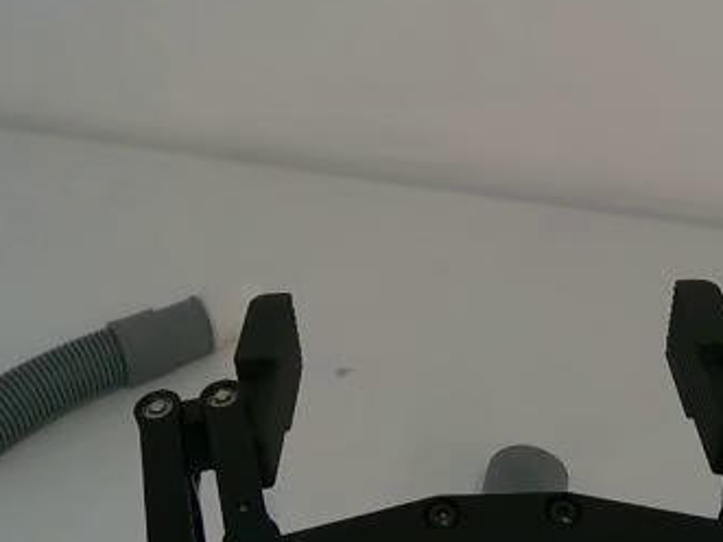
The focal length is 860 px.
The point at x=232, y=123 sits 52.5 centimeters from the camera.
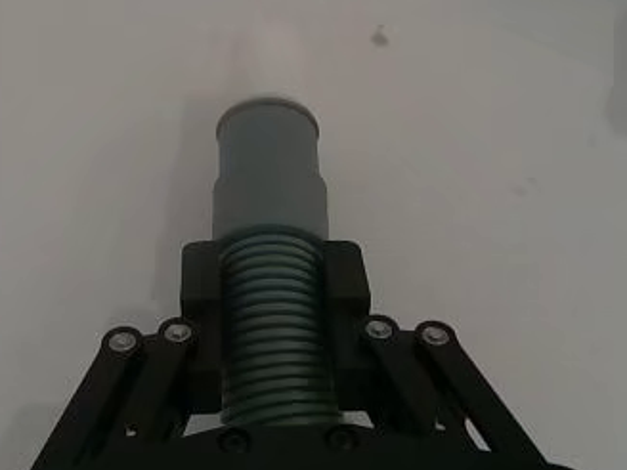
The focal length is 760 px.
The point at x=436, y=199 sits 19.7 centimeters from the camera.
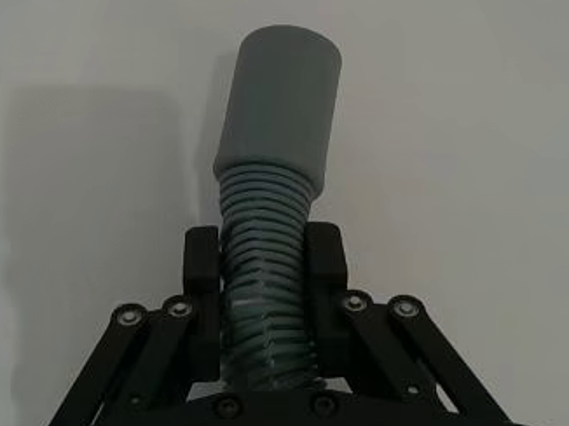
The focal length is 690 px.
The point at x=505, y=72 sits 23.1 centimeters from the camera.
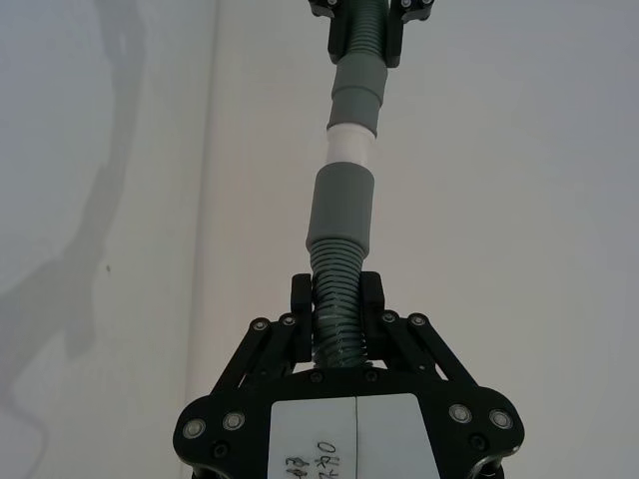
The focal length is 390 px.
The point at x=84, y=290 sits 25.0 centimeters from the camera.
